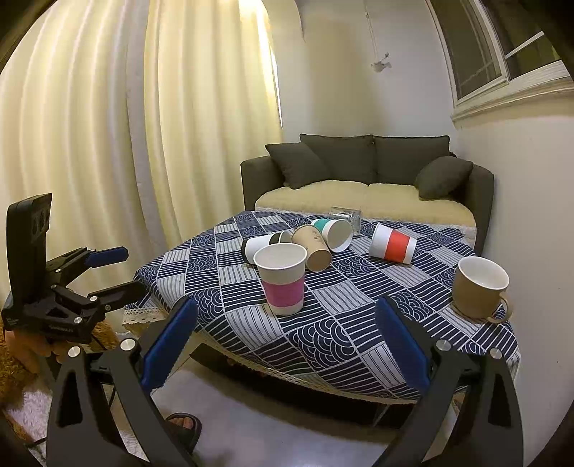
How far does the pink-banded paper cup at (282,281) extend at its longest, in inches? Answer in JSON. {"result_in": 4.2}
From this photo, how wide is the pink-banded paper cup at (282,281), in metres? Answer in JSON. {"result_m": 0.057}
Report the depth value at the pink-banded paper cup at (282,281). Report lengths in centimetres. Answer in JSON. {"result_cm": 28.1}
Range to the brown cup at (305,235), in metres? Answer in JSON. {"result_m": 0.439}
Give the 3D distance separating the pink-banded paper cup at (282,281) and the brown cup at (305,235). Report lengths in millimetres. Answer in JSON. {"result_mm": 175}
